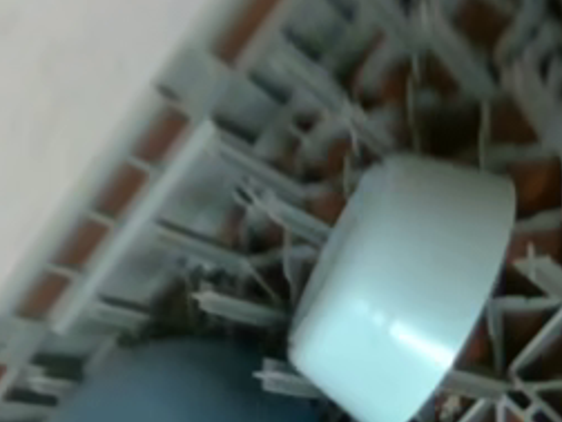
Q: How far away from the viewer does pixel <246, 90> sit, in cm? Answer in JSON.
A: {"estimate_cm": 41.5}
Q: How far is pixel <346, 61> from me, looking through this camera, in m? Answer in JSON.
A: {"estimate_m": 0.431}
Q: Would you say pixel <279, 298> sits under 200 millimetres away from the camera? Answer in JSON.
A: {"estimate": false}
